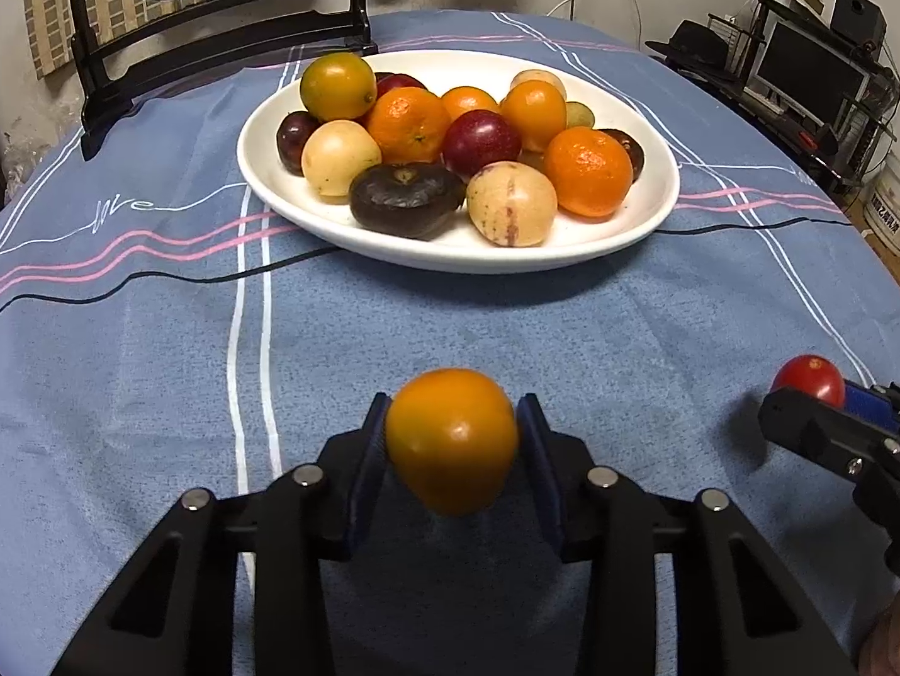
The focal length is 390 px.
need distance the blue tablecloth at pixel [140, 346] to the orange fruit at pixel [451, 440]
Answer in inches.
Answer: 5.6 inches
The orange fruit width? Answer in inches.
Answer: 1.4 inches
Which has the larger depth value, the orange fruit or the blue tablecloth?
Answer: The blue tablecloth
